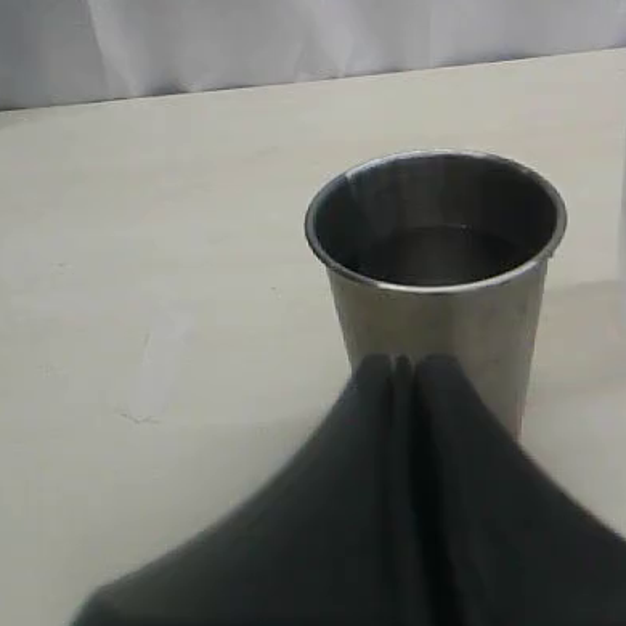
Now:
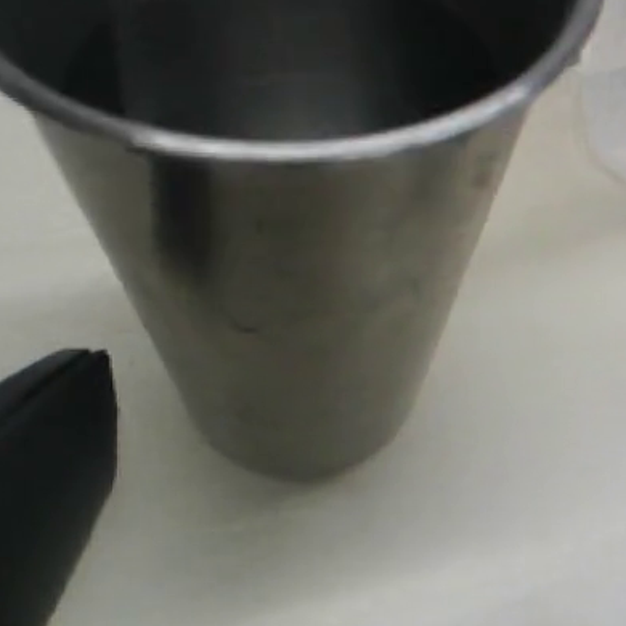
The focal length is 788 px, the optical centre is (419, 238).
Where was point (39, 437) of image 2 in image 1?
on the gripper
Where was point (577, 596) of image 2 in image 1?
hidden
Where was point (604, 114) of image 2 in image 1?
out of view
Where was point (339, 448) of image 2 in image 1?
hidden
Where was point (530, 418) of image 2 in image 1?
[588, 483]
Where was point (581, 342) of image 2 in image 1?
[622, 441]
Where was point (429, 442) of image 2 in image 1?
hidden
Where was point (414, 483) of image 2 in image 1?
hidden
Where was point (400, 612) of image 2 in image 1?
hidden
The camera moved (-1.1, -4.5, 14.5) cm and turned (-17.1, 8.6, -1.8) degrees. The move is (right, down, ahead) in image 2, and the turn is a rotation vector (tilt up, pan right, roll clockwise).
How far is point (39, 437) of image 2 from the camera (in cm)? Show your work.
Same point in image 1: it moves with the camera, so can't triangulate
Depth by eye ~ 9.7 cm
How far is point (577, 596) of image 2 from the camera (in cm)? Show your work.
Same point in image 1: hidden, so can't triangulate
Depth by eye ~ 17.5 cm
